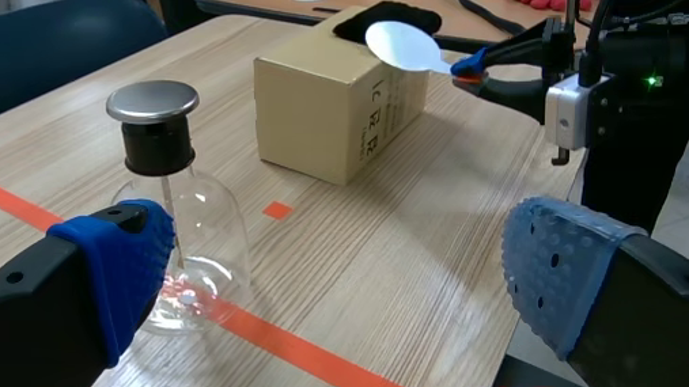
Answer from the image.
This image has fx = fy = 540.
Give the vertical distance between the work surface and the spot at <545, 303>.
20.0 cm
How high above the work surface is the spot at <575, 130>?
10.3 cm
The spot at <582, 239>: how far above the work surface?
21.8 cm
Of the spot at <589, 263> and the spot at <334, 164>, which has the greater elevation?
The spot at <589, 263>
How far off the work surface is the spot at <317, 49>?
10.3 cm
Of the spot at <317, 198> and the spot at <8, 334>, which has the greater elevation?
The spot at <8, 334>
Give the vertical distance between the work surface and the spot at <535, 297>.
19.8 cm
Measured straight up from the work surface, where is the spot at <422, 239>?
0.0 cm
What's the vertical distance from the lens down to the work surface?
28.1 cm
